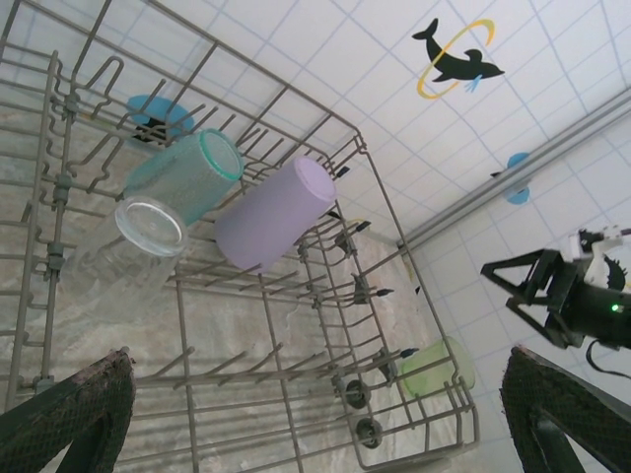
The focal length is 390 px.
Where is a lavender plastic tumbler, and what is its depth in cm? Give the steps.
Location: (257, 231)
Edges: (227, 258), (323, 169)
Size in pixels = √((323 − 227)² + (258 − 169)²) = 131 px
Real size ≈ 14.4 cm
Distance = focal length × real size ÷ size in pixels = 390 × 14.4 ÷ 131 = 42.9 cm
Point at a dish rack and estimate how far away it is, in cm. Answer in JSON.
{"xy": [35, 71], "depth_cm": 41.2}
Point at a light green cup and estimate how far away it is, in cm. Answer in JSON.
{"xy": [430, 379], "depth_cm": 49.9}
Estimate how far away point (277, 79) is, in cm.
50.6
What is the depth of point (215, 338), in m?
0.42
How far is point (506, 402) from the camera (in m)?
0.09
